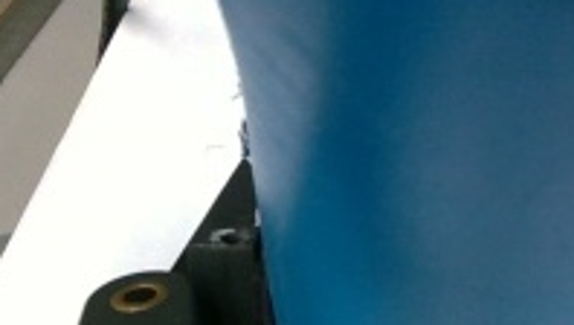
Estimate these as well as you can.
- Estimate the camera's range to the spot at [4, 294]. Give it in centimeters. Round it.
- 22 centimeters.
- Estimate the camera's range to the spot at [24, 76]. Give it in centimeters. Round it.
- 138 centimeters.
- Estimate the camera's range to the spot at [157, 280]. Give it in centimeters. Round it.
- 8 centimeters.
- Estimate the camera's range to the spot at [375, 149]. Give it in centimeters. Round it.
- 5 centimeters.
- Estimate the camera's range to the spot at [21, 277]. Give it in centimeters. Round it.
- 22 centimeters.
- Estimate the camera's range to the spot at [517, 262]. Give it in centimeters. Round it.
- 5 centimeters.
